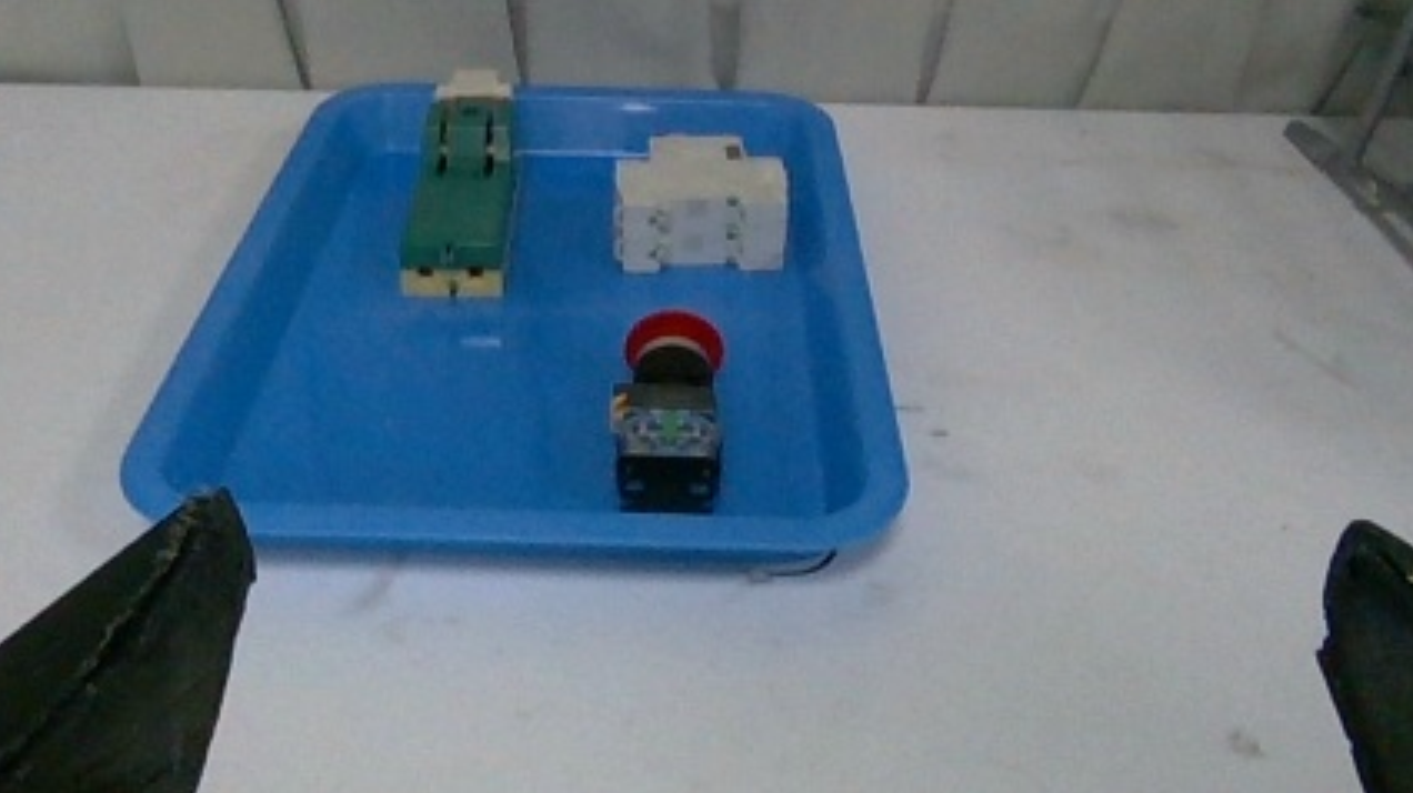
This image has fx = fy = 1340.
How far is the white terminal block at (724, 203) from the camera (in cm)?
57.8
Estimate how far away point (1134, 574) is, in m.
0.45
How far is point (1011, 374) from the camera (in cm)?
54.0
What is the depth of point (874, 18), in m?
0.70
